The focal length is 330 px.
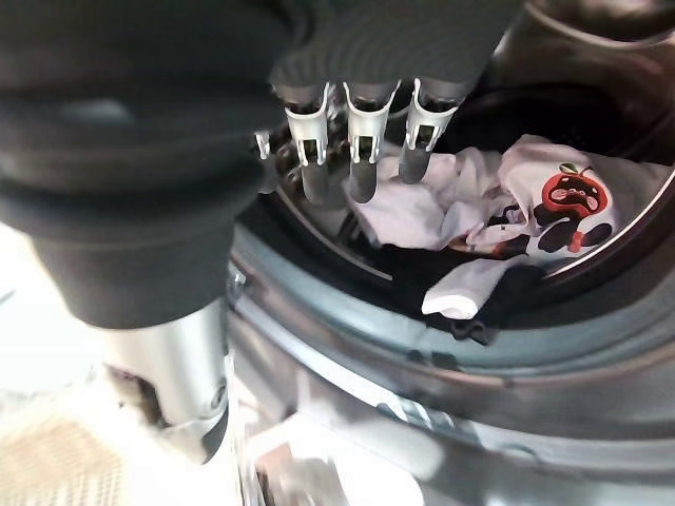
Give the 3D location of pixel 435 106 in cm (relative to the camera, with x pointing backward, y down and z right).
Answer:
(-12.3, -6.0, 4.2)

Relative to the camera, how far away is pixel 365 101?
0.124 metres

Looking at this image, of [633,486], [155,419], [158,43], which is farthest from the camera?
[633,486]

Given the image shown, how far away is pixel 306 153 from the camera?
0.470 feet

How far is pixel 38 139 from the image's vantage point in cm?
4.2

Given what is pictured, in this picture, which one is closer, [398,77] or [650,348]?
[398,77]

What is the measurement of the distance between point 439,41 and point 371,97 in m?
0.058

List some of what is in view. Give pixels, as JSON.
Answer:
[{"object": "clothes", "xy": [497, 210]}]

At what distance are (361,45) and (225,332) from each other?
2.79 inches

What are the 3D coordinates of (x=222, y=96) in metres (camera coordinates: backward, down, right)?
(-0.049, -0.025, -0.015)

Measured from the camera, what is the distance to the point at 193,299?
0.071 m

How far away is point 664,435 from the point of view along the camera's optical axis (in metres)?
0.127

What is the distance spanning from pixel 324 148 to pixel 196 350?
102 mm

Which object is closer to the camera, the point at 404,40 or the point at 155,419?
the point at 404,40

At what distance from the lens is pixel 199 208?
57 millimetres

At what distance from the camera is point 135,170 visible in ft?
0.159

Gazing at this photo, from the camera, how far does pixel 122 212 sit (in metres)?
0.051
